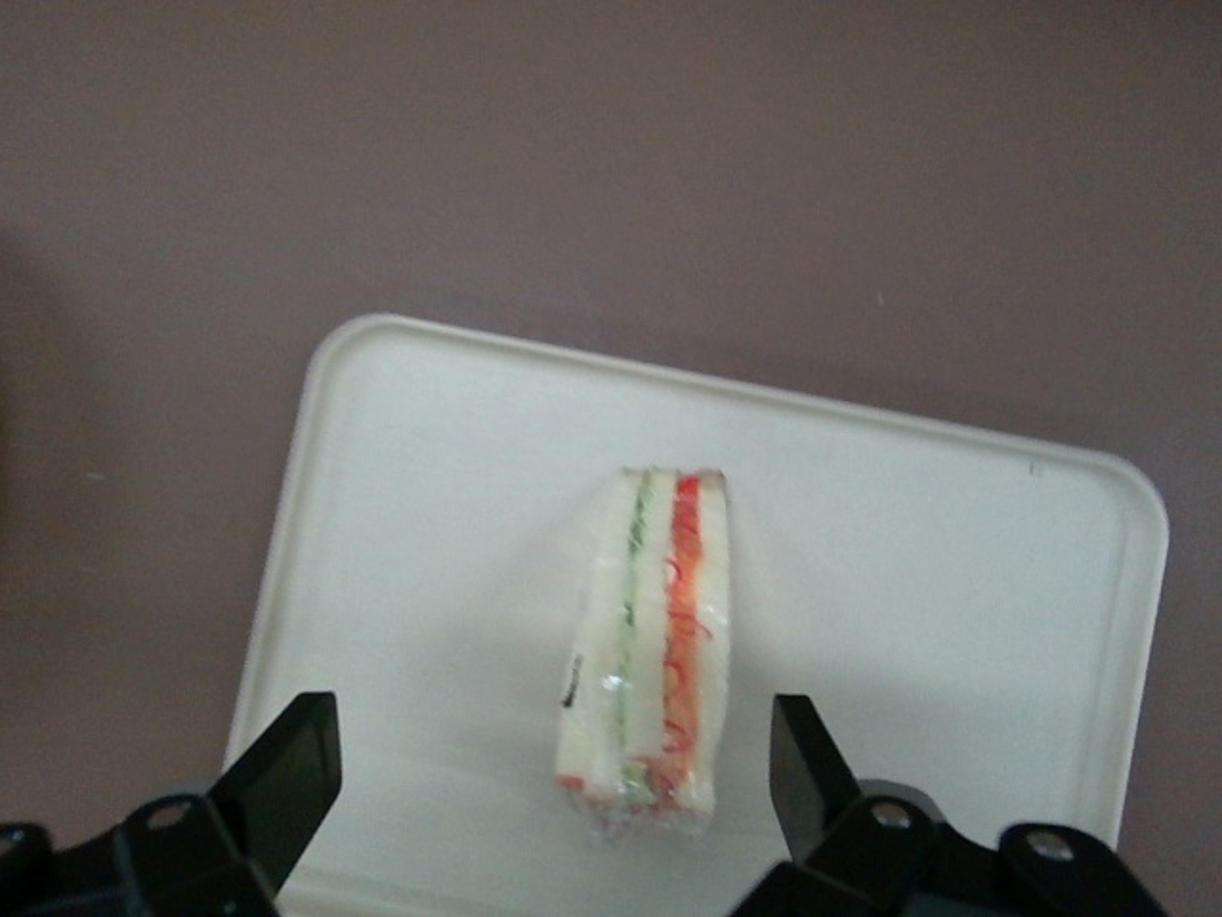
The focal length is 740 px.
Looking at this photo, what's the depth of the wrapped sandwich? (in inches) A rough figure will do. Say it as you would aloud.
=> eleven inches
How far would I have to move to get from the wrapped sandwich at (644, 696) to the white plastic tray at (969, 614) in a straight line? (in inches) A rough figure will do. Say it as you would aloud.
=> six inches
